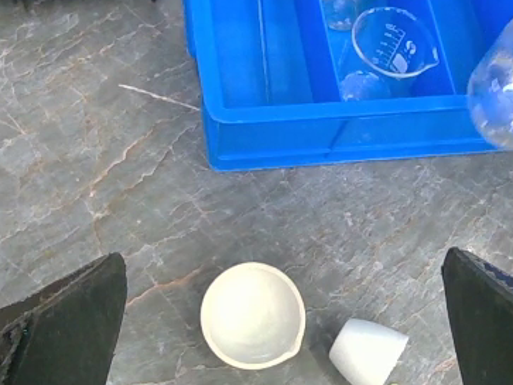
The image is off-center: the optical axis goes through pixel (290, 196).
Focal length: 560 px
(1) Assuming the axes x forward, y left, z up, what is the location of the small white cup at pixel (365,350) in metres relative to the camera?
Solution: (0.332, -0.045, -0.093)
